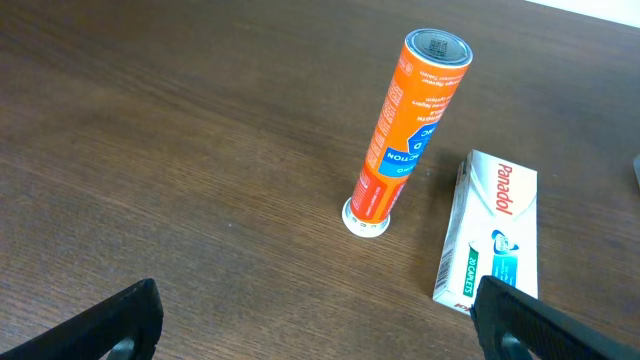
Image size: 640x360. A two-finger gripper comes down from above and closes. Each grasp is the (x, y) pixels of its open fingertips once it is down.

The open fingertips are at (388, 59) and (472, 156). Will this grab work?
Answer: Yes

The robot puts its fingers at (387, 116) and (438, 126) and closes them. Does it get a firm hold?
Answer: No

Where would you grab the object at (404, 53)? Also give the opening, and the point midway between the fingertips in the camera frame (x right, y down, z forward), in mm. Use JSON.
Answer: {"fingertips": [[363, 87], [465, 125]], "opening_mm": 50, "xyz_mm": [43, -35, 152]}

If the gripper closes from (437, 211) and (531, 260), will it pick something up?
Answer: Yes

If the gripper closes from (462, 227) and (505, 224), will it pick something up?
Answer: No

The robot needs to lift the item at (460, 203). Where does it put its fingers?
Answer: [[436, 182], [537, 258]]

